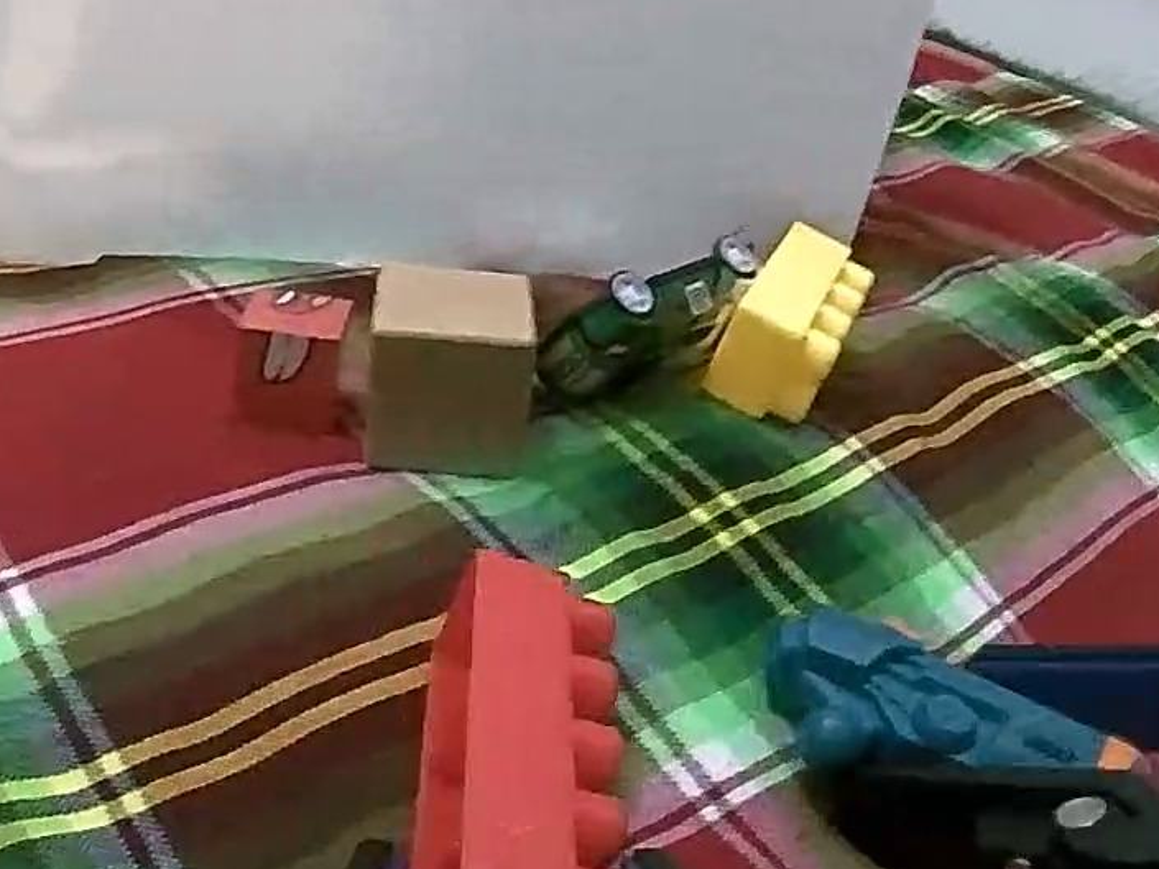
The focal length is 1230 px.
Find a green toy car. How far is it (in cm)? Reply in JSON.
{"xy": [646, 303], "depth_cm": 23.2}
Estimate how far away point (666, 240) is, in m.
0.304
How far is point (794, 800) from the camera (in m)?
0.186
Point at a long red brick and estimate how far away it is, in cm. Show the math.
Pixel: (513, 832)
Edge pixels: (412, 816), (627, 828)
Apparent size = √((627 − 412)² + (828 − 816)²) = 215 px
Real size ≈ 2.6 cm
Depth = focal length × real size ÷ apparent size = 1230 × 2.6 ÷ 215 = 14.9 cm
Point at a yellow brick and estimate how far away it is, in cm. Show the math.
Pixel: (788, 321)
Edge pixels: (738, 300), (841, 352)
Apparent size = √((841 − 738)² + (352 − 300)²) = 115 px
Real size ≈ 2.4 cm
Depth = focal length × real size ÷ apparent size = 1230 × 2.4 ÷ 115 = 25.7 cm
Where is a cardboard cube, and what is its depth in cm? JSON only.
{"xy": [446, 370], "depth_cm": 21.2}
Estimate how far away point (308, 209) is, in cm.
28.4
